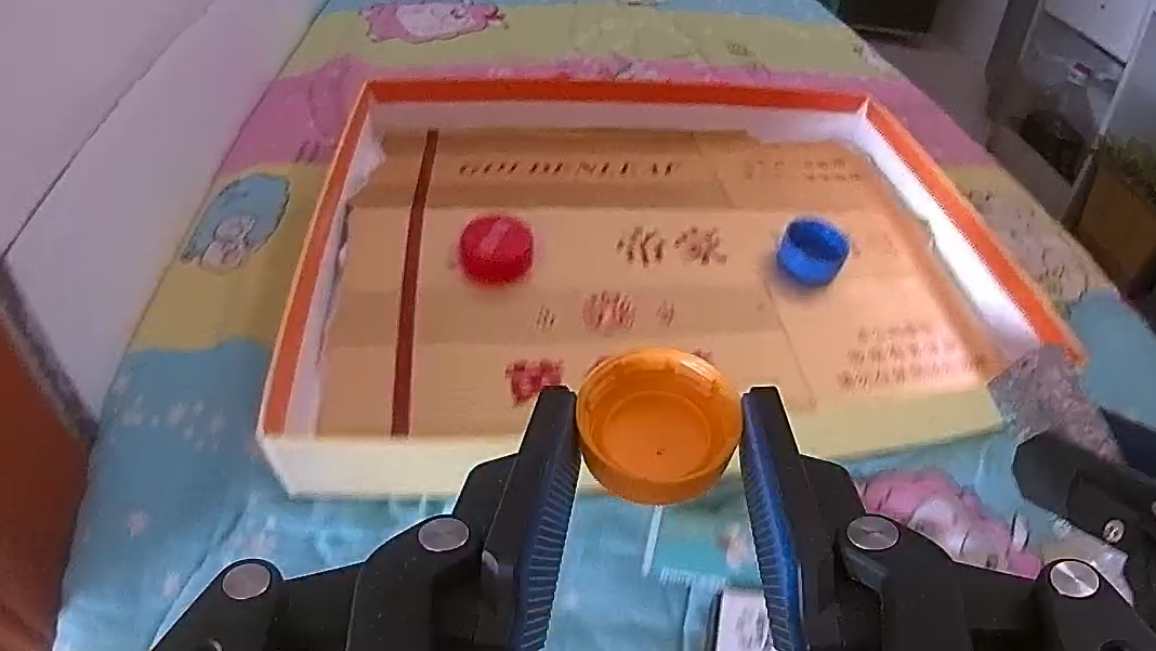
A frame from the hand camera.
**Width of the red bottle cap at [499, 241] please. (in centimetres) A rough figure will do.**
3 centimetres.

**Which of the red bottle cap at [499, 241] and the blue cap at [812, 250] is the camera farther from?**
The blue cap.

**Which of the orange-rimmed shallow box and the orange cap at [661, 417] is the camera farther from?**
The orange-rimmed shallow box.

